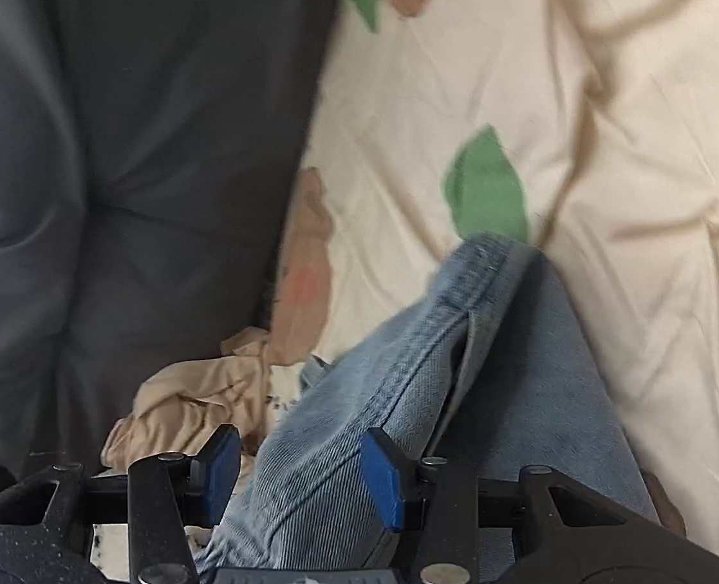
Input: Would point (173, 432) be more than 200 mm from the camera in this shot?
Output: yes
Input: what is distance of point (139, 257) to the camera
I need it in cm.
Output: approximately 43.6 cm
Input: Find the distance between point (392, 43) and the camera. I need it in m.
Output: approximately 0.311 m
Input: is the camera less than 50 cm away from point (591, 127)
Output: yes
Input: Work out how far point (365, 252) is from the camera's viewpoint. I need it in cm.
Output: approximately 35.0 cm
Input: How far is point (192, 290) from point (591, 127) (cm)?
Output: approximately 39.2 cm
